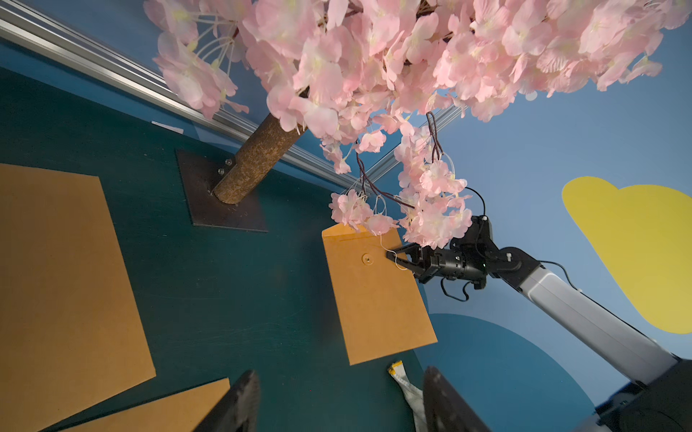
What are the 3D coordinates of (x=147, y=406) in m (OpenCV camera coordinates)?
(-0.186, 0.154, 0.231)

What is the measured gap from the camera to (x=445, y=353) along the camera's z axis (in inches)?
28.30

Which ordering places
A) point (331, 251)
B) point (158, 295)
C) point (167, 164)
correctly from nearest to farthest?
point (158, 295) → point (167, 164) → point (331, 251)

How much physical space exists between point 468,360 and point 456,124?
64.5 centimetres

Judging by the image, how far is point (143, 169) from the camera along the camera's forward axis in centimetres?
34.0

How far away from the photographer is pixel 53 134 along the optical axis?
0.278m

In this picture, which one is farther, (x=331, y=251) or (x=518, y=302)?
(x=518, y=302)

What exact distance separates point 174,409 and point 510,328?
73.6cm

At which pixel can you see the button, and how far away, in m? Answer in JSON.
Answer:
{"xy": [367, 258], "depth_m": 0.495}

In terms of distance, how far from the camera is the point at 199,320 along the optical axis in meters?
0.304

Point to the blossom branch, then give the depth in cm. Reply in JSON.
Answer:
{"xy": [431, 210], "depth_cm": 29.9}

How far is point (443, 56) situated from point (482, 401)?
79.2 cm

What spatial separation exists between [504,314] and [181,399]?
2.372 feet

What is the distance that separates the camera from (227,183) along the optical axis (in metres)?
0.394

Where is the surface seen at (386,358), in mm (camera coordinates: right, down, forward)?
(109, 277, 581)

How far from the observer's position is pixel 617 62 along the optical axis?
0.227 meters

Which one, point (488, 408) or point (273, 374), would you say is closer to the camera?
point (273, 374)

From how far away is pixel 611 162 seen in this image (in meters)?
0.550

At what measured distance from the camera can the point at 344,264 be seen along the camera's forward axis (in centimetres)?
48.0
